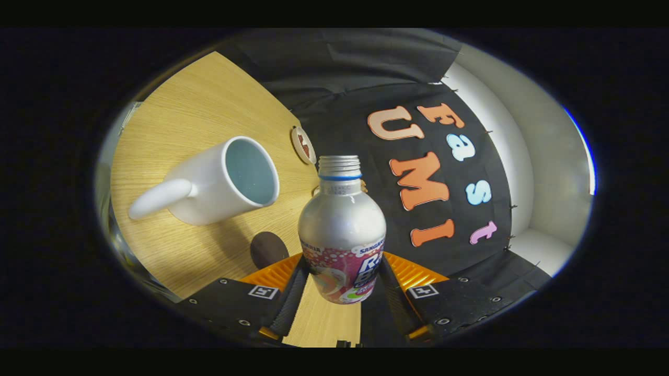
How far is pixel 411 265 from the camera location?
0.111 metres

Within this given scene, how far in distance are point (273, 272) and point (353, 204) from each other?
0.267ft

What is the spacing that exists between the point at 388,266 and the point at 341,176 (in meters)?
0.086

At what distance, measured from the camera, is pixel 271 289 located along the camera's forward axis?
72 mm

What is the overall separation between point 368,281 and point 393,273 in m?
0.033

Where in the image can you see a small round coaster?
(303, 144)

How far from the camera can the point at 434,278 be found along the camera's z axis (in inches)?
3.32

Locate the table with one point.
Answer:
[172, 120]

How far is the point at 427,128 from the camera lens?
29.25 inches

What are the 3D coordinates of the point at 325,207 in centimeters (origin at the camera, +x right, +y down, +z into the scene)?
(-0.9, 1.2, 10.7)

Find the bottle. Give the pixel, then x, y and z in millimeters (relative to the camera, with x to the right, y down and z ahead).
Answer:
(342,235), at (2, 31, 100)

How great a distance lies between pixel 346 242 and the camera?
0.329ft

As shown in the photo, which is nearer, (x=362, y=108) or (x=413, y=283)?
(x=413, y=283)

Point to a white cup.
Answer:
(219, 183)

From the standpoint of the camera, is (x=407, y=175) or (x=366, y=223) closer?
(x=366, y=223)

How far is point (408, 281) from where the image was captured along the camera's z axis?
8.8 cm

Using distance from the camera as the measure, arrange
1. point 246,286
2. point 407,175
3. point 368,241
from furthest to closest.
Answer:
point 407,175
point 368,241
point 246,286

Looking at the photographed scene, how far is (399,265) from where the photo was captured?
0.375ft

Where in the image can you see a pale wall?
(533, 156)

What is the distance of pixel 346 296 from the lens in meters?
0.123

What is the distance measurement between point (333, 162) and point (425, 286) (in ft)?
0.346

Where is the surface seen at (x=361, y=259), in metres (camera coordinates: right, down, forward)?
(0.016, 0.055, 0.108)
